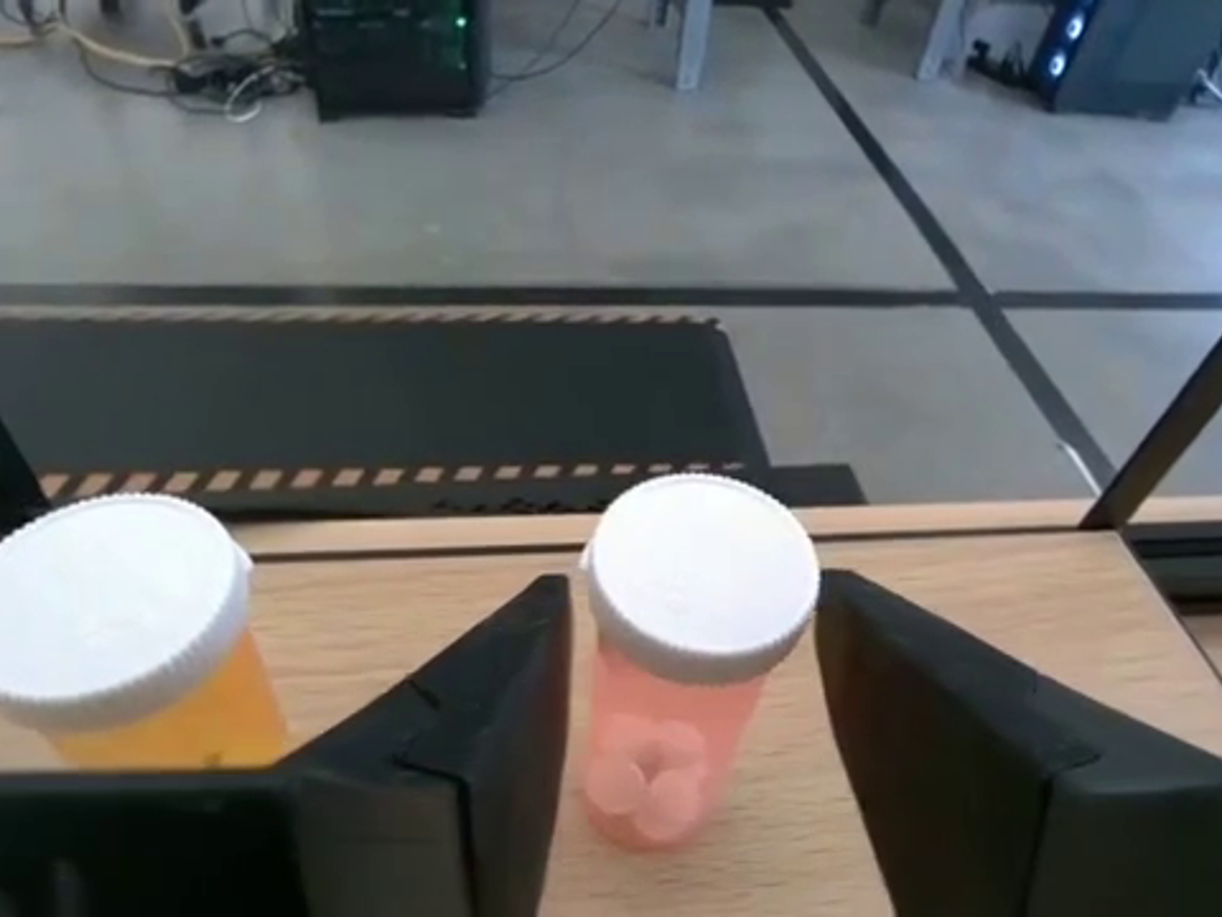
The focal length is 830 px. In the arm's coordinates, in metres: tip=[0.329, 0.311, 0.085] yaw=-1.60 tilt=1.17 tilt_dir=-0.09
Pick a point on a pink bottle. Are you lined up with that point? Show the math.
Pink bottle: at (701, 559)
Going straight down, the gripper lands at: (693, 610)
Error right in the image ≈ -0.002 m
Error up in the image ≈ -0.004 m
Image right, in the arm's axes = (cos(yaw), sin(yaw)) = (cos(-1.60), sin(-1.60)) = (-0.029, -1.000)
Image up, in the arm's axes = (-sin(yaw), cos(yaw)) = (1.000, -0.029)
Move = error right × image right + error up × image up = -0.002 × (-0.029, -1.000) + (-0.004) × (1.000, -0.029) = (-0.004, 0.002) m
New position = tip + move = (0.329, 0.311) + (-0.004, 0.002) = (0.325, 0.313) m
Distance to move = √((-0.004)² + 0.002²) = 0.004 m
Lined up (within 0.02 m)? 0.004 < 0.02, so yes
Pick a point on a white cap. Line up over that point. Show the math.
White cap: at (95, 625)
Going straight down, the gripper lands at: (693, 610)
Error right in the image ≈ -0.064 m
Error up in the image ≈ -0.019 m
Image right, in the arm's axes = (cos(yaw), sin(yaw)) = (cos(-1.60), sin(-1.60)) = (-0.029, -1.000)
Image up, in the arm's axes = (-sin(yaw), cos(yaw)) = (1.000, -0.029)
Move = error right × image right + error up × image up = -0.064 × (-0.029, -1.000) + (-0.019) × (1.000, -0.029) = (-0.017, 0.065) m
New position = tip + move = (0.329, 0.311) + (-0.017, 0.065) = (0.312, 0.376) m
Distance to move = √((-0.017)² + 0.065²) = 0.067 m
Lined up before moving (within 0.02 m)? 0.067 ≥ 0.02, so no
